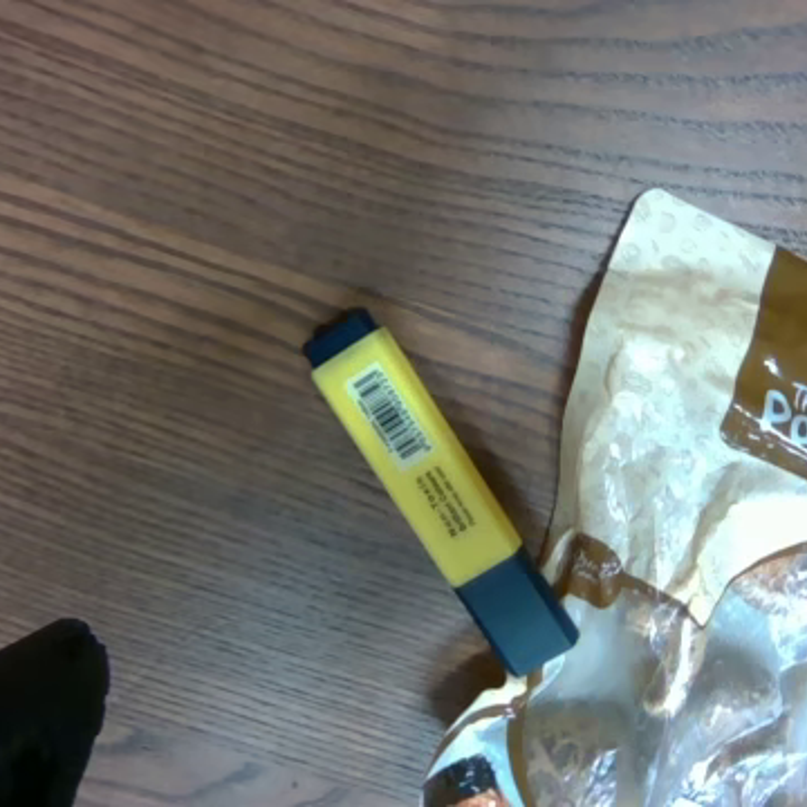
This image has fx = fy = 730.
(1) For a two-finger grasp, how wide is the yellow highlighter?
Solution: Around 24 mm
(2) Length of the yellow highlighter?
Solution: Around 116 mm
